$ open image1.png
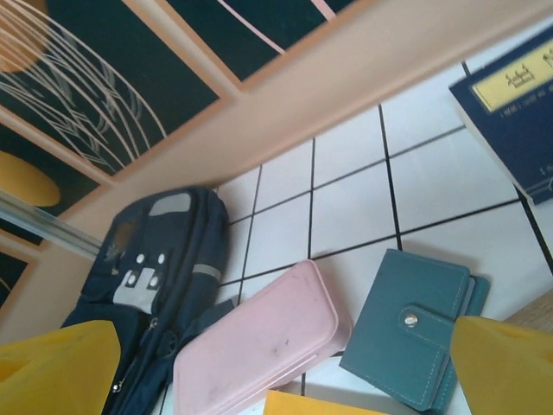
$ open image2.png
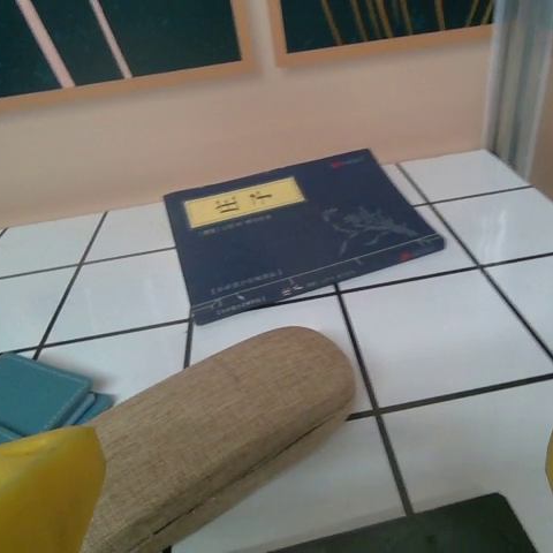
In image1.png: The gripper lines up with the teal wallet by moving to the right.
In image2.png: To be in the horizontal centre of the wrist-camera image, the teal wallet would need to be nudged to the right.
